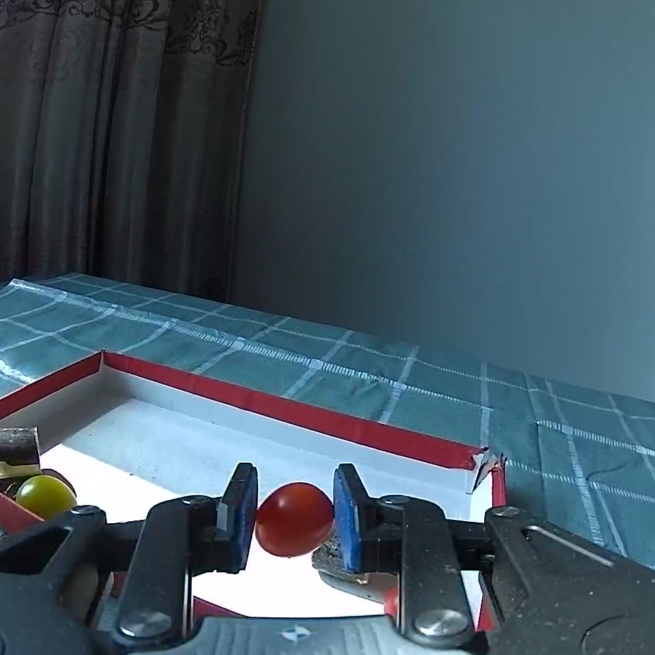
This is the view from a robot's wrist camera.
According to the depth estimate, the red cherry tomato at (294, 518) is 13.0cm from the camera.
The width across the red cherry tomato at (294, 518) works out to 2.2cm.
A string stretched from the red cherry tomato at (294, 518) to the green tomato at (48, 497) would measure 16.6cm.
